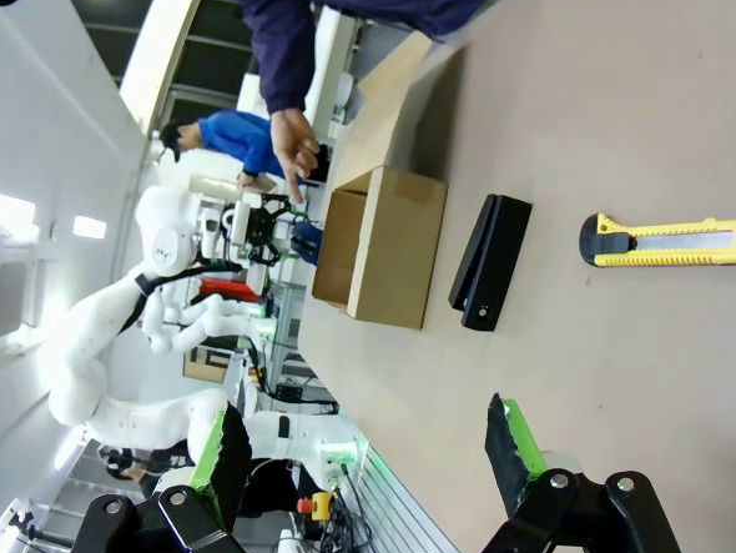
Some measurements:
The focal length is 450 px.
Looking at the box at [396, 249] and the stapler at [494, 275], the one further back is the box.
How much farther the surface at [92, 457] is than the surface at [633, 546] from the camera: 394.8 cm.
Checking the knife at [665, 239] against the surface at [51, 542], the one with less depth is the knife at [665, 239].
